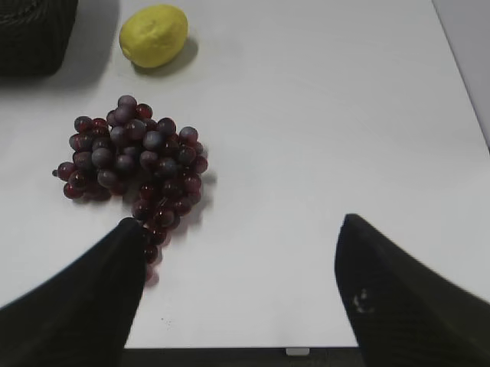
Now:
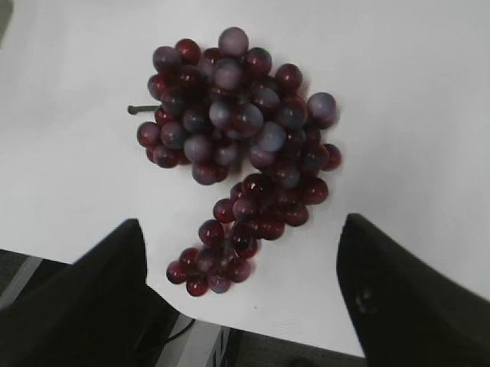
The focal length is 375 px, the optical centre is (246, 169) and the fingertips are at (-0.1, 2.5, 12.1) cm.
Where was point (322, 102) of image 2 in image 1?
[188, 130]
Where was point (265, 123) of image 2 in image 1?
[147, 131]
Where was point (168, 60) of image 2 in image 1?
[84, 122]
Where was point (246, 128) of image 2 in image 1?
[134, 132]
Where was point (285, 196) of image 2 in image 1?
[169, 183]
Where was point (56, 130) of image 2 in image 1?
out of view
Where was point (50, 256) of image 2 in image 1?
out of view
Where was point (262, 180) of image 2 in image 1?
[152, 182]
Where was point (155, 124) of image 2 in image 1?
[72, 163]
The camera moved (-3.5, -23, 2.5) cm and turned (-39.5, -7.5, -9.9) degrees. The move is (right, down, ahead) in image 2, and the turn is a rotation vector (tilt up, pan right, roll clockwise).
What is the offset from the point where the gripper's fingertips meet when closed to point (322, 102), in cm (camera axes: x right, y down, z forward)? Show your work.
Same point in image 1: (188, 130)
Lens distortion: small
Corrected for the turn = (188, 130) rotated by (39.5, 7.5, 9.9) degrees = (266, -218)
Shift in y = -218 - 102 = -320 px
Pixels from centre = -218 - 169 = -387 px
Depth = (focal length * move down - pixels from centre * move ahead) / shift = (375 * (-23) - (-387) * 2.5) / (-320) = (-8625 - (-967.5)) / (-320) = -7657.5 / (-320) = 23.9 cm
Right of the camera = (x - centre x) * depth / focal length = (322 - 246) * 23.9 / 375 = 4.8 cm
Down from the camera = (y - centre y) * depth / focal length = (102 - 169) * 23.9 / 375 = -4.3 cm
Offset = (right, down, depth) - fingertips = (4.8, -4.3, 23.9) - (-0.1, 2.5, 12.1) = (4.9, -6.8, 11.8) cm
Between the fingers? no
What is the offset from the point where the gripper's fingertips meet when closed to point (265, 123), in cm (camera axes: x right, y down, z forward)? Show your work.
Same point in image 1: (147, 131)
Lens distortion: small
Corrected for the turn = (147, 131) rotated by (39.5, 7.5, 9.9) degrees = (210, -224)
Shift in y = -224 - 123 = -347 px
Pixels from centre = -224 - 169 = -393 px
Depth = (focal length * move down - pixels from centre * move ahead) / shift = (375 * (-23) - (-393) * 2.5) / (-347) = (-8625 - (-982.5)) / (-347) = -7642.5 / (-347) = 22.0 cm
Right of the camera = (x - centre x) * depth / focal length = (265 - 246) * 22.0 / 375 = 1.1 cm
Down from the camera = (y - centre y) * depth / focal length = (123 - 169) * 22.0 / 375 = -2.7 cm
Offset = (right, down, depth) - fingertips = (1.1, -2.7, 22.0) - (-0.1, 2.5, 12.1) = (1.2, -5.2, 9.9) cm
Between the fingers? no
